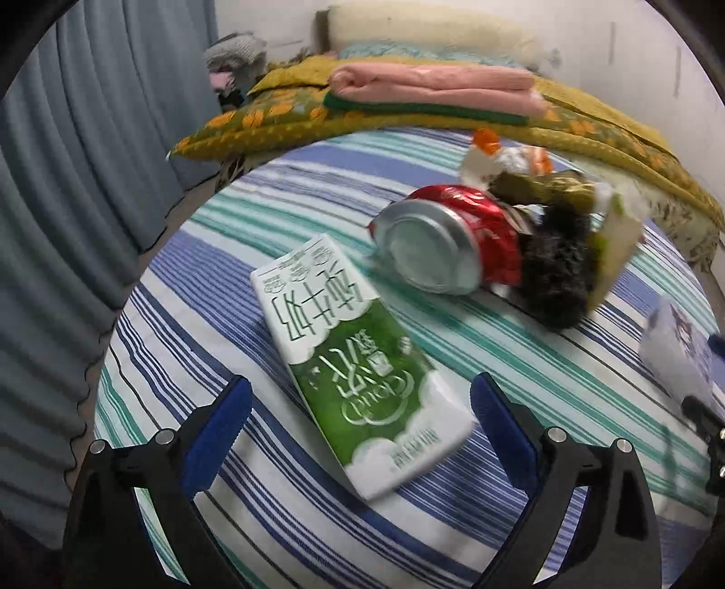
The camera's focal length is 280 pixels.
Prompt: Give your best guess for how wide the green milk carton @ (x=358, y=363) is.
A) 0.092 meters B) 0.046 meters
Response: B

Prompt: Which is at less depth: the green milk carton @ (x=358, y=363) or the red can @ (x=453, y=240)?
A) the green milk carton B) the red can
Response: A

